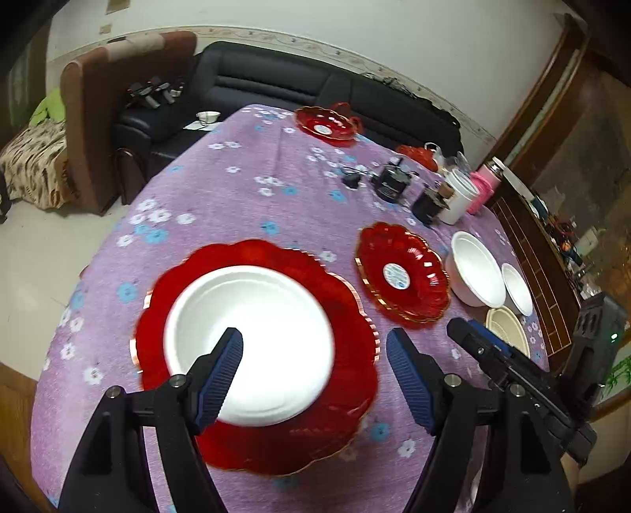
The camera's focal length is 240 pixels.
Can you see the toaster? no
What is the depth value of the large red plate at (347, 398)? 6.9 inches
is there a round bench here no
